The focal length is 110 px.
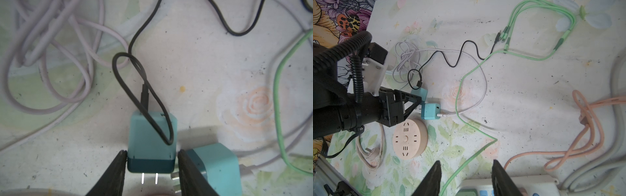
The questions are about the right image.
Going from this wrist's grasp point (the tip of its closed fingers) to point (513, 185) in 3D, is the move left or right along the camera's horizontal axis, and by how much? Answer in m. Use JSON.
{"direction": "right", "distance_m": 0.029}

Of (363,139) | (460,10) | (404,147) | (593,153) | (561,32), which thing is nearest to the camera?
(593,153)

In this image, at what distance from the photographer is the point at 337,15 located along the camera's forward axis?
46.1 centimetres

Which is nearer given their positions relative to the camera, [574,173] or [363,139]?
[574,173]

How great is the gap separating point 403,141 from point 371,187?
218 mm

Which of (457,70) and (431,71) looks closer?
(457,70)

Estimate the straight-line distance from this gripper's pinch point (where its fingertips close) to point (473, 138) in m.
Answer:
0.174

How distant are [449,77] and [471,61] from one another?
0.075 meters

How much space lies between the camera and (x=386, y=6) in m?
0.471

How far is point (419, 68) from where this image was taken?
35.8cm

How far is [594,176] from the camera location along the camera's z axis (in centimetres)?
18.6

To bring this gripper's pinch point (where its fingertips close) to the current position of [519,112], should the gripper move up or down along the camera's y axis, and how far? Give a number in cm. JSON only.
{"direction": "up", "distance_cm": 3.1}

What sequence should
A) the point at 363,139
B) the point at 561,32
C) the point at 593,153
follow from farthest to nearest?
the point at 363,139, the point at 561,32, the point at 593,153

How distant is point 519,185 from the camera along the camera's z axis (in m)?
0.198

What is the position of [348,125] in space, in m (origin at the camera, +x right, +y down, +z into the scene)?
(-0.193, 0.033, 0.178)

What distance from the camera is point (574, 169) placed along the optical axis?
7.73 inches

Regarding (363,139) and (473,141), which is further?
(363,139)

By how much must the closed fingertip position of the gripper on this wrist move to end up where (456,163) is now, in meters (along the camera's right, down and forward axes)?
(-0.024, 0.088, 0.176)

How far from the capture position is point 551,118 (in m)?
0.217

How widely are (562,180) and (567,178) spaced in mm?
11

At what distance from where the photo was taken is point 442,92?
0.313m

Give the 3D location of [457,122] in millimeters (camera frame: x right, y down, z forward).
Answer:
(-23, 47, 284)

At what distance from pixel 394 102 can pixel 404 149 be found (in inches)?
5.59

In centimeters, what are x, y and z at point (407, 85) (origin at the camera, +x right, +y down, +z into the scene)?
(-19.8, -5.5, 36.4)

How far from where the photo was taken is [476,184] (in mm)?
226

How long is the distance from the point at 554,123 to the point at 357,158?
2.032 ft

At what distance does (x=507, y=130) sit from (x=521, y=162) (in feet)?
0.211
